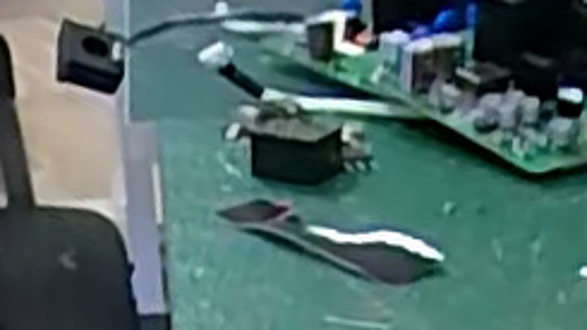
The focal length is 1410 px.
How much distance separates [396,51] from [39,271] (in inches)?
31.68

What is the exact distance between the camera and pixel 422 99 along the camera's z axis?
0.66 metres

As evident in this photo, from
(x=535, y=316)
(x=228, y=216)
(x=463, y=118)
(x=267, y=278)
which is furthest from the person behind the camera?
(x=463, y=118)

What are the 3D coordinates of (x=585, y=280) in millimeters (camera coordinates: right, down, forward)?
(99, 39, 469)

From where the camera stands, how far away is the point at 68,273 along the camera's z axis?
1.39 m

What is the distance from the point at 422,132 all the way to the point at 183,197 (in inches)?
5.27

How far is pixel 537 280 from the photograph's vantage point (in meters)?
0.48

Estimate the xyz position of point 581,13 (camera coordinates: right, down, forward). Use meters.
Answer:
(0.142, -0.075, 0.691)

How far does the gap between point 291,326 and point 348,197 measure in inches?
5.22

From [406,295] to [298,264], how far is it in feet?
0.15

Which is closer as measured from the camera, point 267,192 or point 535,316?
point 535,316

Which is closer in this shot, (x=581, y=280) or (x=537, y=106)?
(x=581, y=280)

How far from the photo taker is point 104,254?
4.530ft

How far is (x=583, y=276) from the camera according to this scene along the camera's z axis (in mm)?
472

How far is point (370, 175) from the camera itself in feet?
1.97

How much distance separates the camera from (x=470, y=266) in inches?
19.56

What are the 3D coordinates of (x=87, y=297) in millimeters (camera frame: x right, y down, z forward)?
(-198, 128, 1362)

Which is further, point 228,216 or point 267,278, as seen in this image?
point 228,216

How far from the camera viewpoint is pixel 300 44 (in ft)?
2.62

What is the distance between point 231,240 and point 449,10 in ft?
0.71

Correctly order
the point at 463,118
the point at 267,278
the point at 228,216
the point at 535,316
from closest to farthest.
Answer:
1. the point at 535,316
2. the point at 267,278
3. the point at 228,216
4. the point at 463,118

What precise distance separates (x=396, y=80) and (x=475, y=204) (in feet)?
0.44

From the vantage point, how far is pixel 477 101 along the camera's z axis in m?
0.62
